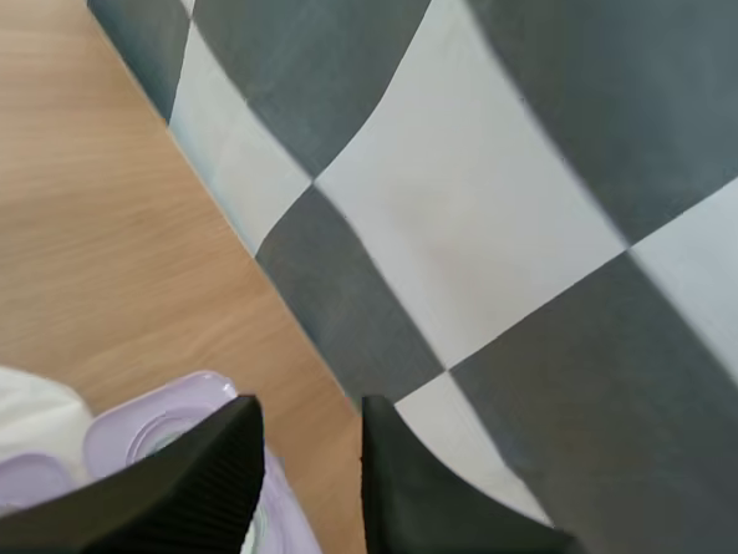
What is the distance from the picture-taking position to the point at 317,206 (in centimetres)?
33.6

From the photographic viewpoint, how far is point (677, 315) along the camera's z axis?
0.583 ft

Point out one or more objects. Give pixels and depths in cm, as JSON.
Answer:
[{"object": "lid", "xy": [154, 433], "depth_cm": 20.3}]

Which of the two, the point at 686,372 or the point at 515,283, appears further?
the point at 515,283

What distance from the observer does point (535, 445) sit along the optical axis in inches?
10.47

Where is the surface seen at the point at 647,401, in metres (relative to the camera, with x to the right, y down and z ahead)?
(0.115, 0.052, 0.198)

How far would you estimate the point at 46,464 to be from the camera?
0.590 ft

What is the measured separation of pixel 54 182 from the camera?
32.3 cm

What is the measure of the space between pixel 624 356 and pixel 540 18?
0.142 m

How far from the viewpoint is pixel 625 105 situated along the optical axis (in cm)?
17.5

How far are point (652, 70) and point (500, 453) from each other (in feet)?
0.721

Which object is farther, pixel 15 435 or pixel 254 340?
pixel 254 340

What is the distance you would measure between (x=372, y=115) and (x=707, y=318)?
20.0 centimetres

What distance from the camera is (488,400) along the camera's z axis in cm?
28.6

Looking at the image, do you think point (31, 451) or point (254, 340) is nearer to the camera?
point (31, 451)

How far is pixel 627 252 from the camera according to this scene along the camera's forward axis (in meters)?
0.184

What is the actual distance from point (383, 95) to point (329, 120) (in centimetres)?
4.7

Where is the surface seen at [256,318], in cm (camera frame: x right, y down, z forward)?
(-8.2, 3.0, 35.5)
